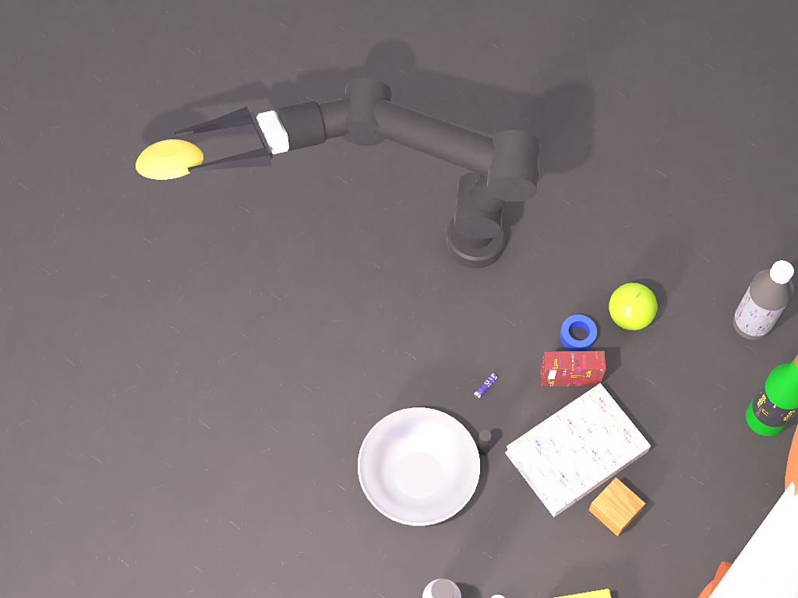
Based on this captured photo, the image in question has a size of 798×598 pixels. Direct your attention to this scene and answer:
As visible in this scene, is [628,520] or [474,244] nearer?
[628,520]

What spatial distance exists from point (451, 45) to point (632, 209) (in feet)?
1.39

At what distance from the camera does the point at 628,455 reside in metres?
1.86

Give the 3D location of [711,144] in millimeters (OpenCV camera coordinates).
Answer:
(509, -252, 2117)

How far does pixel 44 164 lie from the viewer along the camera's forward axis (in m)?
2.11

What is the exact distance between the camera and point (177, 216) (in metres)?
2.07

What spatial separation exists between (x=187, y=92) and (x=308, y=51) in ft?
0.71

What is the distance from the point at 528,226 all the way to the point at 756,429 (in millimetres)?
467

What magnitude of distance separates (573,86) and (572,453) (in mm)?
651

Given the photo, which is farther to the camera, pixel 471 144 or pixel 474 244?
pixel 474 244

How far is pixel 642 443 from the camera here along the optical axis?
1.87m

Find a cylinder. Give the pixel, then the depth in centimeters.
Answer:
(484, 442), 184.4 centimeters

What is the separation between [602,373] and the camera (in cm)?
189.5

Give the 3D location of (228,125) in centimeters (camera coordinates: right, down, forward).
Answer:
(-25.4, -25.8, 193.8)

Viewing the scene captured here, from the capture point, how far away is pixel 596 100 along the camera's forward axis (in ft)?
7.07

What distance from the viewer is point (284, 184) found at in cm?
209.1

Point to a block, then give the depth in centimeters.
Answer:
[616, 506], 182.2 centimeters

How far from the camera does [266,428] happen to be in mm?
1918
